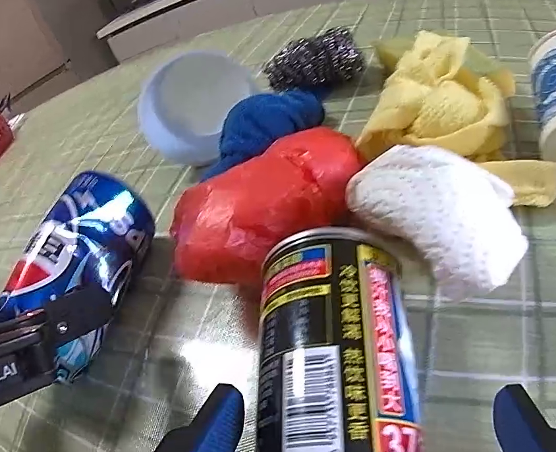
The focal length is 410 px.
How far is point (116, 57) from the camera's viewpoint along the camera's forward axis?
6.391ft

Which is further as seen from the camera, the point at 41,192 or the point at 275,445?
the point at 41,192

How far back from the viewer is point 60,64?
5.910 feet

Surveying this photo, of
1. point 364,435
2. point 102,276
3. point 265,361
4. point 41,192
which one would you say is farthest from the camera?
point 41,192

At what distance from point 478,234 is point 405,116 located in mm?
90

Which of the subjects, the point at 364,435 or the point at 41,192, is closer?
the point at 364,435

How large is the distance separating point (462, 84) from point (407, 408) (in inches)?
6.58

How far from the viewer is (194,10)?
1.632 metres

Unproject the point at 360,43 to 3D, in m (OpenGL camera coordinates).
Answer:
(0.069, 0.176, -0.353)

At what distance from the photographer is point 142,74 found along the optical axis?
1.735ft

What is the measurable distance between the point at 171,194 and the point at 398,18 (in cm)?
29.4

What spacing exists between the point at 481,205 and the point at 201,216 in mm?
101

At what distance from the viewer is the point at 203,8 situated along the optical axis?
5.299ft

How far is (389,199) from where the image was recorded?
122 mm

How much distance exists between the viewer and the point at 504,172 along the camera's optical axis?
154mm

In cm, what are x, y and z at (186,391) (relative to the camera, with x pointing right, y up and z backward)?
(-4.3, -7.0, -16.5)

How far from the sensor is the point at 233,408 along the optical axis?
0.105 meters

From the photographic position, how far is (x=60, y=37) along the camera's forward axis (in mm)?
1731

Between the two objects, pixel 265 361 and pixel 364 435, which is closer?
pixel 364 435

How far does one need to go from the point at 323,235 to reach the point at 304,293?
0.020m

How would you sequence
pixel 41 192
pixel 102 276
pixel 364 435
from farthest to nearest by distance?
pixel 41 192
pixel 102 276
pixel 364 435

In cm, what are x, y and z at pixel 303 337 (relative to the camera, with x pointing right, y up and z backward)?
(0.6, -2.9, -10.2)

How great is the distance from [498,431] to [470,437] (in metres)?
0.029
